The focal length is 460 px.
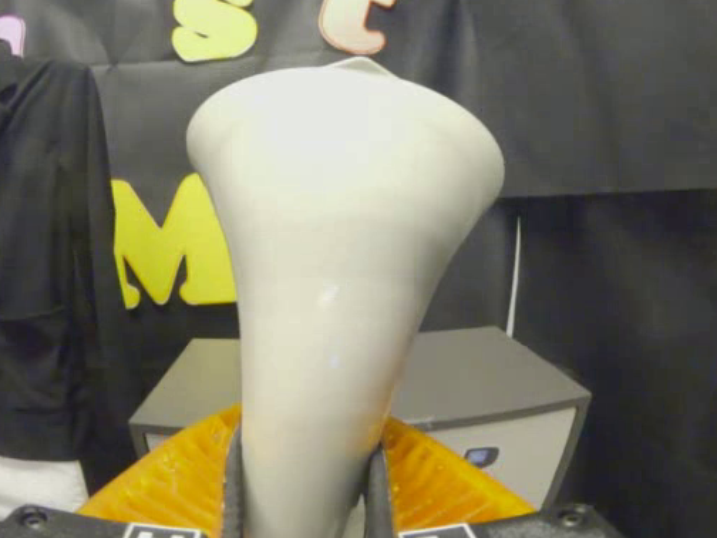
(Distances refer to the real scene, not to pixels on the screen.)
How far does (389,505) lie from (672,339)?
0.669 metres

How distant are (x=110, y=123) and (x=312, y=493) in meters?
0.915

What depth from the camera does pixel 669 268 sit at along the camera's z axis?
0.564 metres

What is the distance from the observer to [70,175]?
1.571ft

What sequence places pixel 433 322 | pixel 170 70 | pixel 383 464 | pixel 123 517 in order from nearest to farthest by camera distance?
pixel 123 517, pixel 383 464, pixel 170 70, pixel 433 322

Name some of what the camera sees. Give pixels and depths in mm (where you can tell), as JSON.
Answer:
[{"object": "grey cabinet", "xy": [494, 400]}, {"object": "cream-white garment steamer", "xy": [336, 265]}, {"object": "white shirt", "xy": [2, 478], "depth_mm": 446}, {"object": "black jacket", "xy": [2, 276], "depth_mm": 401}]

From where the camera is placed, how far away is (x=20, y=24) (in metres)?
0.677

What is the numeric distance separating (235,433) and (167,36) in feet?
3.125

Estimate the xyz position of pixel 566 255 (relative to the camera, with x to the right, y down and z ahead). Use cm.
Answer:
(39.4, -2.1, 80.1)

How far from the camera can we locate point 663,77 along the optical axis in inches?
18.08

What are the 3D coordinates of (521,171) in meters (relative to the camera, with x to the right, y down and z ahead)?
(0.321, -0.210, 0.837)

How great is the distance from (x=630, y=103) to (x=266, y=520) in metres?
0.692

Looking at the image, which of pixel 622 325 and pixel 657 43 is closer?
pixel 657 43

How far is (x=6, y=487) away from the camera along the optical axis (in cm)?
44.9

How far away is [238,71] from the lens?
0.816 m

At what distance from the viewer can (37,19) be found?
0.686 metres

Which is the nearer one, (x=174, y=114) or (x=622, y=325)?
(x=622, y=325)

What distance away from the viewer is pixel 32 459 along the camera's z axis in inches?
17.90
